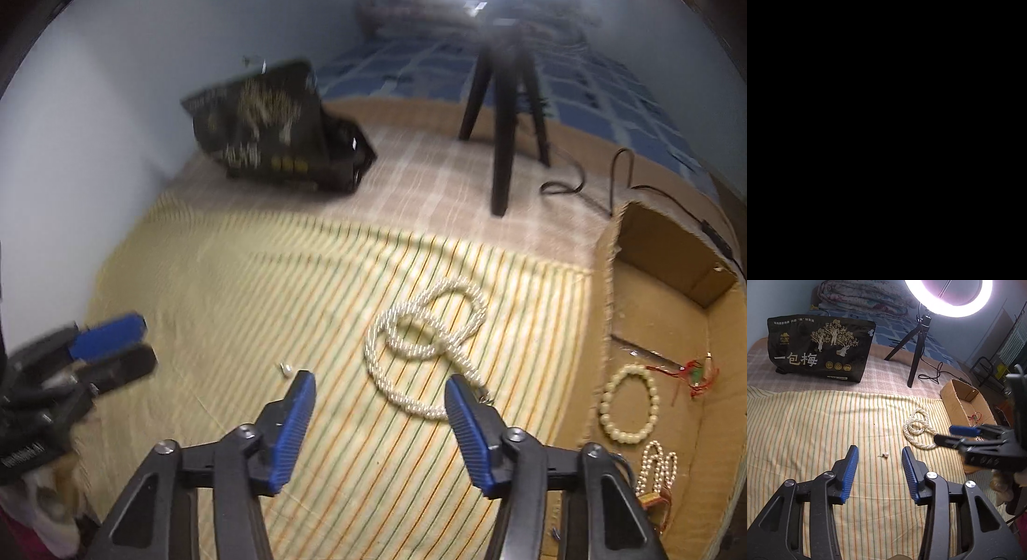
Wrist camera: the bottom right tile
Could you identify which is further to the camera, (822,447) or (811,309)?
(811,309)

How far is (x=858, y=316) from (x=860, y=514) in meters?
0.970

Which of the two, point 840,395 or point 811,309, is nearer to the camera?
point 840,395

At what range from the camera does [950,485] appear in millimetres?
70

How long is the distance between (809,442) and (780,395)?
0.404ft

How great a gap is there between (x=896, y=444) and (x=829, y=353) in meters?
0.225

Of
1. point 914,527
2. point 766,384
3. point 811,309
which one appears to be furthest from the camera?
point 811,309

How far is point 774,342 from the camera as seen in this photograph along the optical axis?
17.5 cm

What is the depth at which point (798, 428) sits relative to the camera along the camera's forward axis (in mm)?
196

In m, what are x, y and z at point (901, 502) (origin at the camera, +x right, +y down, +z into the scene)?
(0.026, 0.136, 0.191)

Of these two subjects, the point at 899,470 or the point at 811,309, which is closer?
the point at 899,470

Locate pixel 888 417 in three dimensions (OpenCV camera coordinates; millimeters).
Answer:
(4, -5, 276)

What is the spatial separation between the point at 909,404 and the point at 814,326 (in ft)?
0.879

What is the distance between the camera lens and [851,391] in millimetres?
288

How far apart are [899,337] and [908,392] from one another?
1.553 ft

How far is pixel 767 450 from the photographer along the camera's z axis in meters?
0.150

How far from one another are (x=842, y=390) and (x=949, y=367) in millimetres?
530

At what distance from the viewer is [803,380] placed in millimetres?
252

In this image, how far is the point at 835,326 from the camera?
19.1 centimetres

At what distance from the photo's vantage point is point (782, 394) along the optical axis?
0.678 feet

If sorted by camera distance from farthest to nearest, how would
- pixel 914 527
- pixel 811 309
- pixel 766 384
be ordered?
pixel 811 309 → pixel 766 384 → pixel 914 527

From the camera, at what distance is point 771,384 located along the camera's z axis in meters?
0.215

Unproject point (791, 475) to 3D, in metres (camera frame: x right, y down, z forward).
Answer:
(-0.142, 0.086, 0.154)
